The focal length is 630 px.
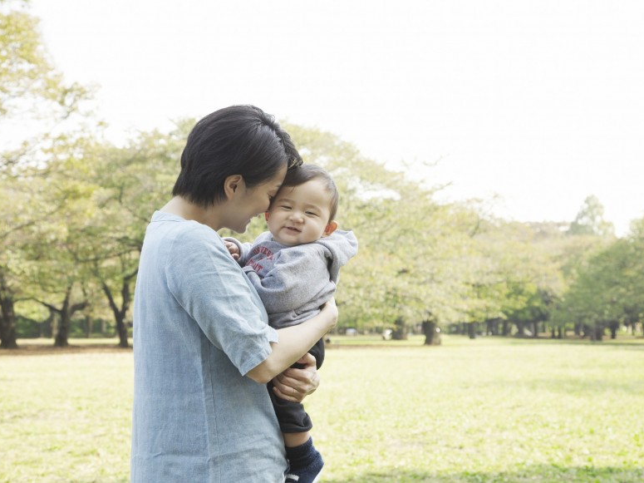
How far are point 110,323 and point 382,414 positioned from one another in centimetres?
4106

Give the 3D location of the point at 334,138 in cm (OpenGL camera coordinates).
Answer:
(51, 420, -2570)

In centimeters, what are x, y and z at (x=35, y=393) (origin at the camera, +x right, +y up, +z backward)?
(-525, -279, -1160)

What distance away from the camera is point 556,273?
41.9 metres

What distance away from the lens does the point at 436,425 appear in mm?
8672

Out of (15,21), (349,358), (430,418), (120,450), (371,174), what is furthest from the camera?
(371,174)

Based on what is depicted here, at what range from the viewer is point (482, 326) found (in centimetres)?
6970

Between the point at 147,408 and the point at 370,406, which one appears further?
the point at 370,406

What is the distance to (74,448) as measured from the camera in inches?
280

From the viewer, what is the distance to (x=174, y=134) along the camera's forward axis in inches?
957

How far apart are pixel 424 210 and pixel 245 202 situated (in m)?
26.8

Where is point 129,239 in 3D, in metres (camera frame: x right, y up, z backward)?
(-7.73, 0.07, -25.36)

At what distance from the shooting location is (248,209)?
6.04ft

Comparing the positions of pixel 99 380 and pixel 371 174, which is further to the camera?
pixel 371 174

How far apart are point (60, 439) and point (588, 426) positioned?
687 centimetres

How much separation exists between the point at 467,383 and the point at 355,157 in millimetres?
14226

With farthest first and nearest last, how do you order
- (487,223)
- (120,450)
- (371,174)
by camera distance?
1. (487,223)
2. (371,174)
3. (120,450)

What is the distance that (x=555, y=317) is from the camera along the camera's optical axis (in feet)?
151

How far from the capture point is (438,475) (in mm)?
6024

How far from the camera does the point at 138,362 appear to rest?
1.72 meters

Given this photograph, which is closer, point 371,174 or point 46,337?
point 371,174

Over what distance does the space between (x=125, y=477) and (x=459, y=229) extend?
31687mm

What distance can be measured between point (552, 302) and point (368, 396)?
4116 centimetres
